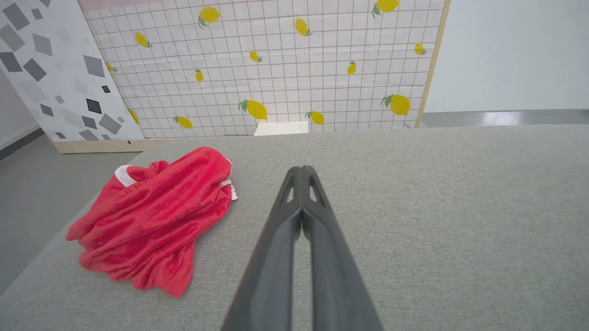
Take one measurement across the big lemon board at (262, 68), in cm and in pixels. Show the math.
Real size ≈ 123.2 cm
Edge pixels: (107, 70), (430, 66)
Size in pixels = √((430 − 107)² + (70 − 66)²) = 323 px
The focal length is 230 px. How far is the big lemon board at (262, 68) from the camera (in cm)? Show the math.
Distance from the camera = focal length × real size ÷ size in pixels = 230 × 123.2 ÷ 323 = 87.7 cm
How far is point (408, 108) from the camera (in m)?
0.893
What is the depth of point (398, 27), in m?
0.736
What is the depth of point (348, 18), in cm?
73.1
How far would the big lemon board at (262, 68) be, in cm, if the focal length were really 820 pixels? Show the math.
Distance from the camera = focal length × real size ÷ size in pixels = 820 × 123.2 ÷ 323 = 312.8 cm
